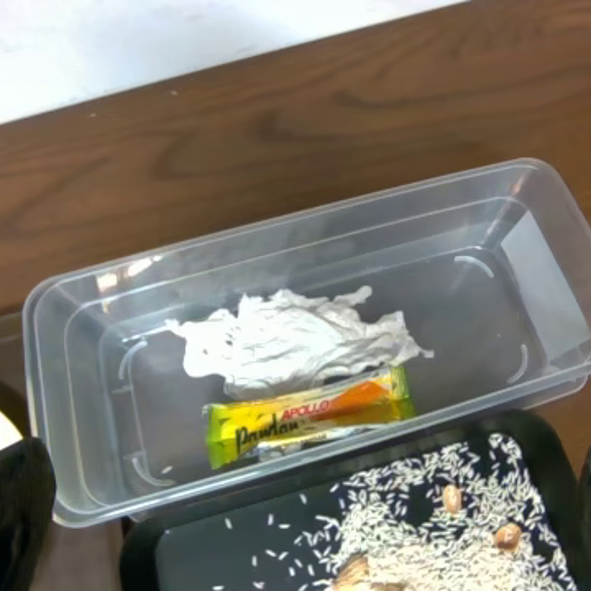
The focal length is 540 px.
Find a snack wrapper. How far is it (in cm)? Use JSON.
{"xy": [260, 427], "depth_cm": 33.9}
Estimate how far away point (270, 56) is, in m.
0.494
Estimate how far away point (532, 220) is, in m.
0.347
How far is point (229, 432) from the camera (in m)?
0.337
